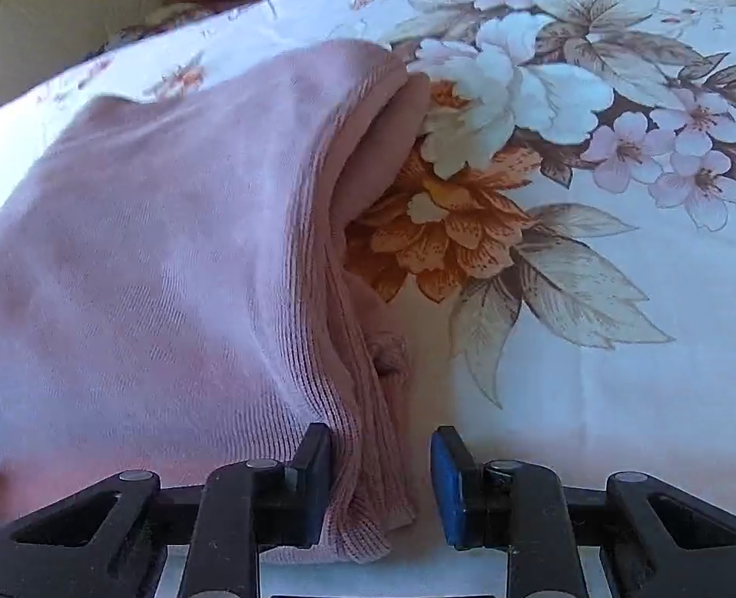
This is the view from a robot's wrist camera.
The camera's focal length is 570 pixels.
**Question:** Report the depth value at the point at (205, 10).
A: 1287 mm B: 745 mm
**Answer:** A

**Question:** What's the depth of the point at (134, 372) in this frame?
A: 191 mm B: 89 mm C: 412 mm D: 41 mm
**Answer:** A

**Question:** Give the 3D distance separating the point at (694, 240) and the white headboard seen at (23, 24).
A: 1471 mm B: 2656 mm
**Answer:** A

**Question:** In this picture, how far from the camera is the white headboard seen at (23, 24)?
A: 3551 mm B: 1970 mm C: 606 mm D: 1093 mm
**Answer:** D

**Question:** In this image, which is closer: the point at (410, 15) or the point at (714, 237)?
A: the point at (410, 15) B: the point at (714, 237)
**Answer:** B

